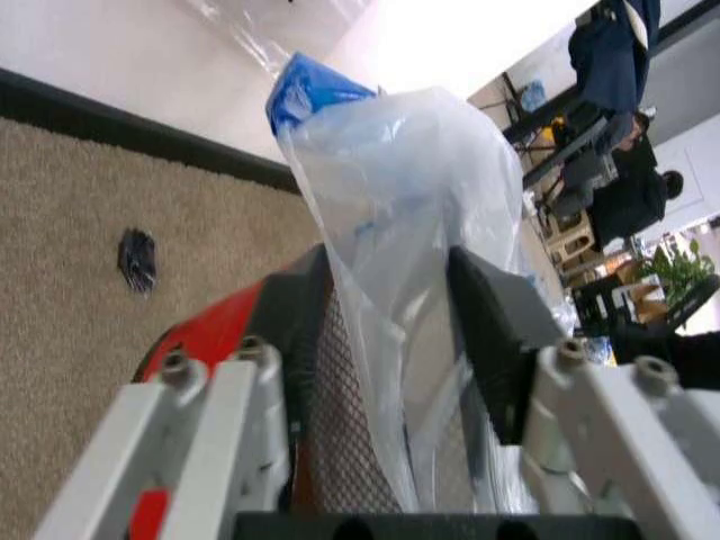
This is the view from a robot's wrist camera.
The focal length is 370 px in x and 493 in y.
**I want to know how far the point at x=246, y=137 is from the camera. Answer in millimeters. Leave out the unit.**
528

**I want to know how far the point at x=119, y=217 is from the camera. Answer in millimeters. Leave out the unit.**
434

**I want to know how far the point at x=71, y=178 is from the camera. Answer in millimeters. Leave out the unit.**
401

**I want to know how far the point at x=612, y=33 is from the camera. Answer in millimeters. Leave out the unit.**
901

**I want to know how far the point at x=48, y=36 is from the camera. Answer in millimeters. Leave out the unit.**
319

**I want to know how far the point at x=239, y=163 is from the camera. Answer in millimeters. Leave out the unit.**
565

